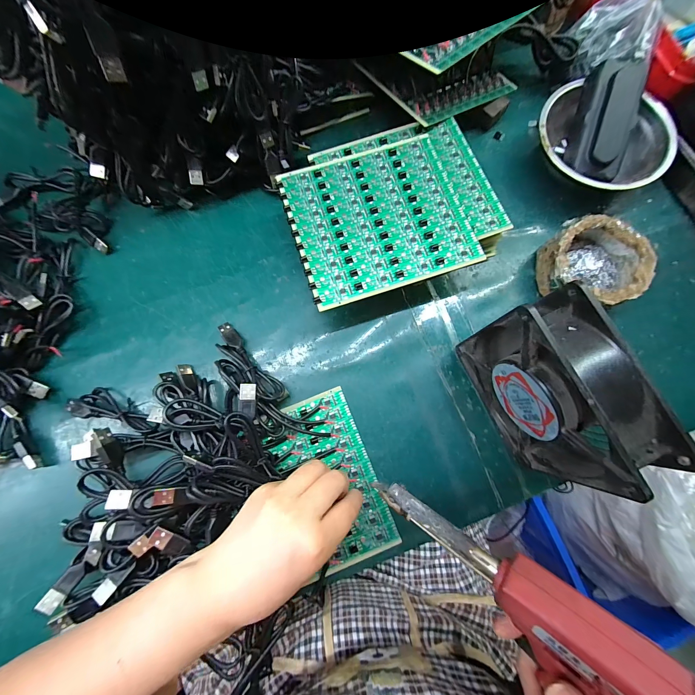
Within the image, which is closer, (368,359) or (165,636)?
(165,636)

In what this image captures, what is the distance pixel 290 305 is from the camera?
0.302m

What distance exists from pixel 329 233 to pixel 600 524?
84.9 cm

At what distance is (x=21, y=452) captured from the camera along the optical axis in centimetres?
26.0

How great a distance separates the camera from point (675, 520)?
522mm

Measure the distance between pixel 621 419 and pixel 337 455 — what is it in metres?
0.200

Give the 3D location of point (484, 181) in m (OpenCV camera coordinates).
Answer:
(0.131, -0.158, 0.281)

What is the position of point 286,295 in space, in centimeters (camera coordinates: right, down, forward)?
(-6.3, -5.3, 30.3)

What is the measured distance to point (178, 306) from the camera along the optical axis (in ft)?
0.991

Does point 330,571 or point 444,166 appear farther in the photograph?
point 444,166

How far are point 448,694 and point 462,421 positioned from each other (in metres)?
0.181

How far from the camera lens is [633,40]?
279 mm

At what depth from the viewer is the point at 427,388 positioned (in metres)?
0.280

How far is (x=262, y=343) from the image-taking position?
29.4cm

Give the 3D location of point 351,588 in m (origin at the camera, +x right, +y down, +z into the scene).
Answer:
(0.004, 0.270, 0.330)

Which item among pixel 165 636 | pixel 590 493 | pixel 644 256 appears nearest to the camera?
pixel 165 636

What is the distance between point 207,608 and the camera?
0.179m

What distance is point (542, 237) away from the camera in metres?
0.304

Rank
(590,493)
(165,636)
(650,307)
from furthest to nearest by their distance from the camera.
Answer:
(590,493) → (650,307) → (165,636)

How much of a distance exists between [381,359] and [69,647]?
10.94 inches

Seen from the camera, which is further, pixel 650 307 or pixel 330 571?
pixel 650 307

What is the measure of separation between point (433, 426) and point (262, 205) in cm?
29.3

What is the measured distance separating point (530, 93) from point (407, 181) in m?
0.207
